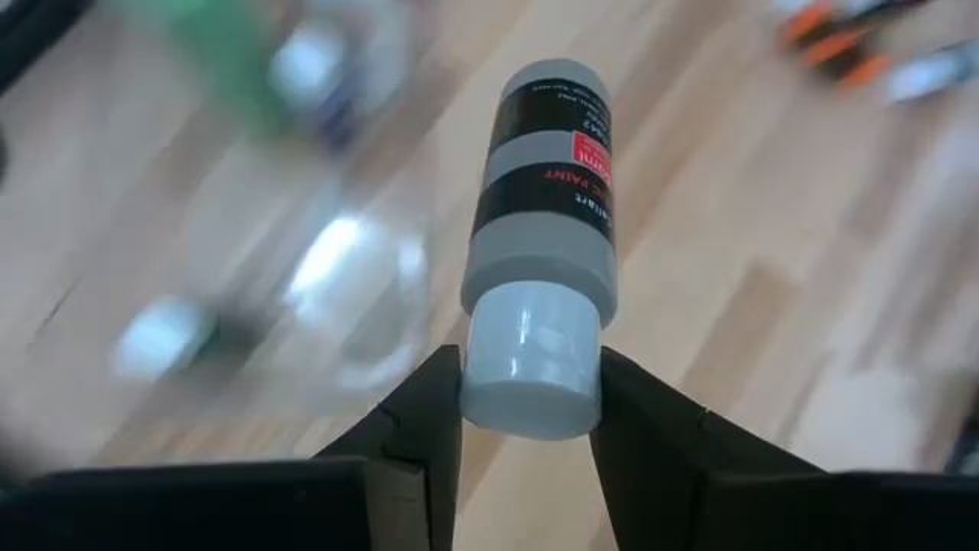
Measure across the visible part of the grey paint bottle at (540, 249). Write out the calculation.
Actual span ≈ 3.1 cm
Edge pixels: (470, 249), (614, 249)
Apparent span = 614 − 470 = 144 px
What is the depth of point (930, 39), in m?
0.448
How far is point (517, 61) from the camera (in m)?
0.378
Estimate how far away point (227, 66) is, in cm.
25.4
